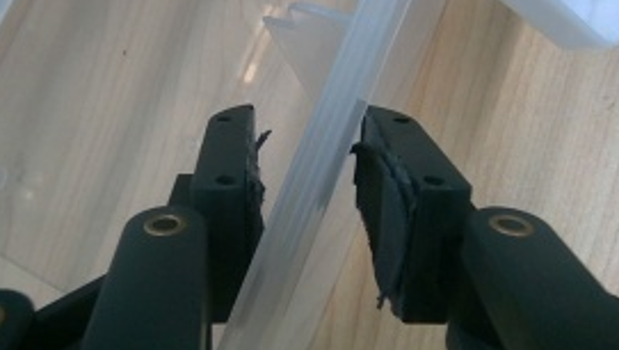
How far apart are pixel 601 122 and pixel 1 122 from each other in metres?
0.23

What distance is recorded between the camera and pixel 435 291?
84 mm

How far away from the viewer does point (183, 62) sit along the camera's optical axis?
0.19 metres

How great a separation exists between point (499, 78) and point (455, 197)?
105 millimetres

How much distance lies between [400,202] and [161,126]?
13.2 centimetres

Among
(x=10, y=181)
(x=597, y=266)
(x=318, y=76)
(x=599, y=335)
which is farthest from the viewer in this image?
(x=10, y=181)

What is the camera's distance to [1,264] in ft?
0.63

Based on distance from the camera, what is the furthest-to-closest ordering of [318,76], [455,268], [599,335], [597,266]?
1. [318,76]
2. [597,266]
3. [455,268]
4. [599,335]

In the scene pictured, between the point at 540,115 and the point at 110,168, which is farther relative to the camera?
the point at 110,168

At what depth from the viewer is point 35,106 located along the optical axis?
0.666 ft

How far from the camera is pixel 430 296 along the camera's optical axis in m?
0.08

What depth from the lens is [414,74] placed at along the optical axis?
0.17 metres

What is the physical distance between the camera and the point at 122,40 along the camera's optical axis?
0.657 feet

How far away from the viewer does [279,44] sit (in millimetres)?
185

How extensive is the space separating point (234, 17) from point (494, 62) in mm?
98

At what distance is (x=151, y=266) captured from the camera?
6.6cm

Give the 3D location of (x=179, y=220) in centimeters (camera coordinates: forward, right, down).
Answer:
(7.6, -2.0, 0.7)

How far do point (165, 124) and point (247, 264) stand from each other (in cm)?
12.0

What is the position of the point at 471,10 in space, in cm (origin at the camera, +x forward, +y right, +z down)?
(17.4, 5.6, -5.7)

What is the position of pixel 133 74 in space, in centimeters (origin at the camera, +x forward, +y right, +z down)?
(19.6, -7.2, -4.1)

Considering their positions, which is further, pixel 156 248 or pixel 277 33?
pixel 277 33

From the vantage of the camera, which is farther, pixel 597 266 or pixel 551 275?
pixel 597 266

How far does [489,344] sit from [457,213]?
0.75 inches
